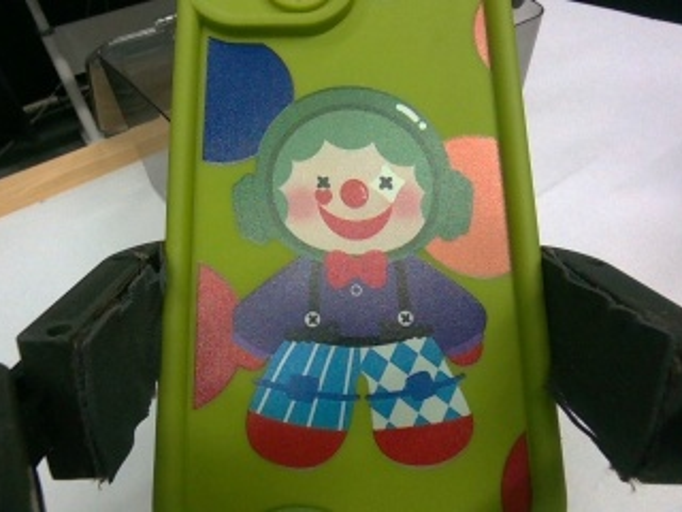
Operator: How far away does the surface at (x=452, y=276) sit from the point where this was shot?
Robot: About 9.0 centimeters.
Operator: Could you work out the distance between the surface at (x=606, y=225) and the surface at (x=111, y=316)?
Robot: It's about 29.9 centimeters.
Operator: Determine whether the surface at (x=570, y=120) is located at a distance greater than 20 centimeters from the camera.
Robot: Yep.
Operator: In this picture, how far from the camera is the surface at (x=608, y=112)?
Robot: It's 38.4 centimeters away.
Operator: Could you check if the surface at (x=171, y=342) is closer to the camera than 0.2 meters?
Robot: Yep.
